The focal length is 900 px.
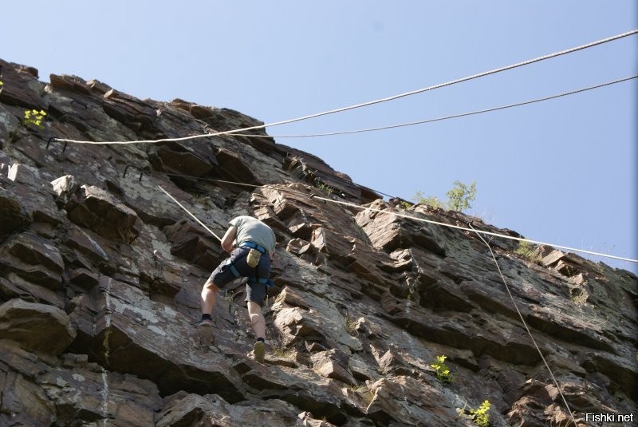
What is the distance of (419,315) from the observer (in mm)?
13930

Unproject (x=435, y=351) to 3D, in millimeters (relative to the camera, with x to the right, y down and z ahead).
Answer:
(1729, 2056, 13414)

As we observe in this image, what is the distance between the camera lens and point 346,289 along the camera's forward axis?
1362 cm

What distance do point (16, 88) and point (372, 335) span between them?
6.64 metres

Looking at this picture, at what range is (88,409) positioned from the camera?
27.8 feet

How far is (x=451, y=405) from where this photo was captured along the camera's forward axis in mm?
11992

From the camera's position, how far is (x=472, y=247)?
1727 cm

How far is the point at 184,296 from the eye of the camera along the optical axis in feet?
37.3

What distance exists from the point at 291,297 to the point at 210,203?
306 cm

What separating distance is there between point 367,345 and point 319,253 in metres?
2.09

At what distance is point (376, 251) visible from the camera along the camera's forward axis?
49.6ft

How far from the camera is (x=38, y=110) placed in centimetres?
1377

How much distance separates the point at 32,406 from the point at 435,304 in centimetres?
783

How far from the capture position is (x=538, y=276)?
1758 cm

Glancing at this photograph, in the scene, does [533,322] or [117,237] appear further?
[533,322]

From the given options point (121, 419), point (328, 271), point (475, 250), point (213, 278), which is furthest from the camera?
point (475, 250)

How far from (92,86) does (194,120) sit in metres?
2.11

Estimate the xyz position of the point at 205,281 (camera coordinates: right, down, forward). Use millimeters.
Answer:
(-1547, 923, 12250)

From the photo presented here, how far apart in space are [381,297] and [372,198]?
6020mm

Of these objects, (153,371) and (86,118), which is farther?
(86,118)

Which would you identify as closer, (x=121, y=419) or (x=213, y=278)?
(x=121, y=419)

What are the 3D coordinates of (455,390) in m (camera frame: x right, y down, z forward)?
(1.91, 2.47, 12.58)

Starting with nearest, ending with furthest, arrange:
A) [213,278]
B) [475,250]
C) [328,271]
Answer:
[213,278] → [328,271] → [475,250]
